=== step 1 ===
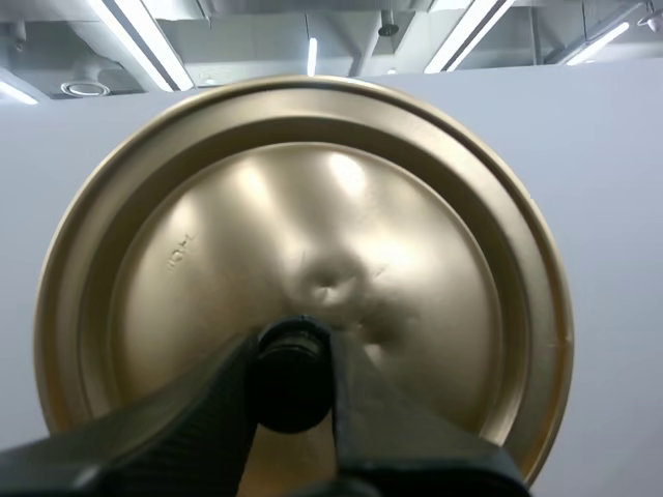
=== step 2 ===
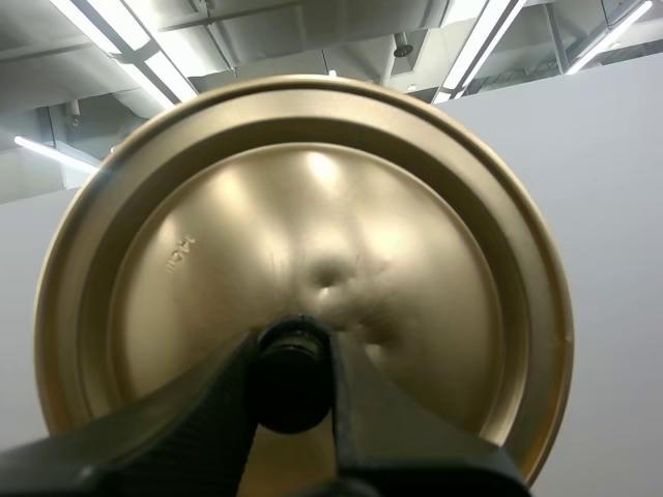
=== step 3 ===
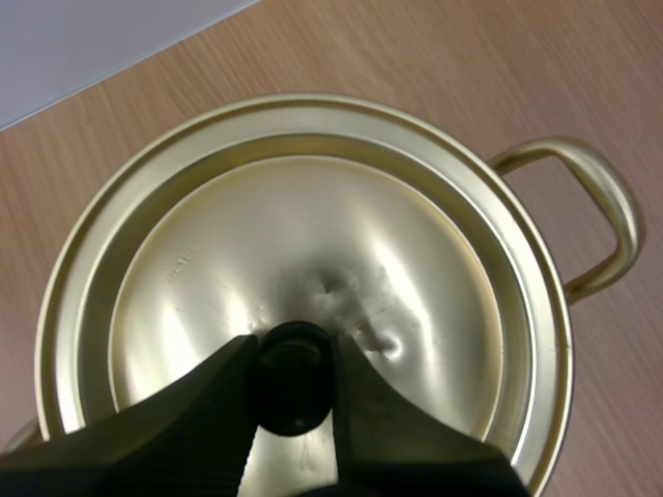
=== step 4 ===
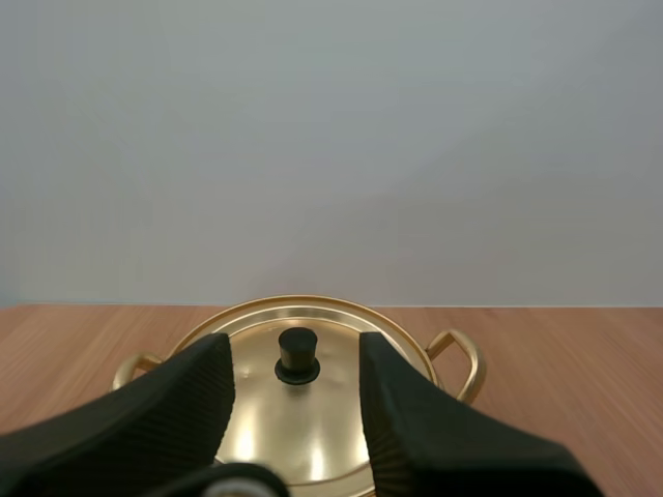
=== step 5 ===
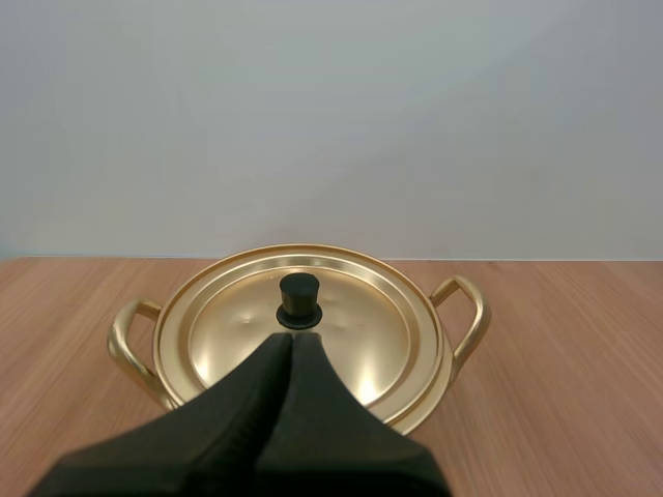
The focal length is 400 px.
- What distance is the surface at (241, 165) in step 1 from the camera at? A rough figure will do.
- About 168mm.
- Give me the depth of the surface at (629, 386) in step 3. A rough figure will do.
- About 190mm.
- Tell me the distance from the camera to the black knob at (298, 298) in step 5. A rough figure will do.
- About 224mm.
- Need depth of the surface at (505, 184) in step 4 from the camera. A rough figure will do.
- About 402mm.
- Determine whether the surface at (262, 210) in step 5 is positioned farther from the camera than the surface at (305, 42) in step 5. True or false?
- True.
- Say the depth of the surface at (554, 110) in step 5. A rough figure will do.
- About 373mm.
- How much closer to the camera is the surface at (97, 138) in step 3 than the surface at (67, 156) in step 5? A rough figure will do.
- 148mm.
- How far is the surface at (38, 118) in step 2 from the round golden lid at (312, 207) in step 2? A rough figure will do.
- About 3658mm.
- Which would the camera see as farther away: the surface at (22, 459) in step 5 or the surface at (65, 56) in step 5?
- The surface at (65, 56) in step 5.
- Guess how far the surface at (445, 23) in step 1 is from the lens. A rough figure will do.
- About 2743mm.
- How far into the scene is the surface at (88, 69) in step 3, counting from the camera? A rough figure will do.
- About 233mm.
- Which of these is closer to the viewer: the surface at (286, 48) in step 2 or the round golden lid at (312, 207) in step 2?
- The round golden lid at (312, 207) in step 2.
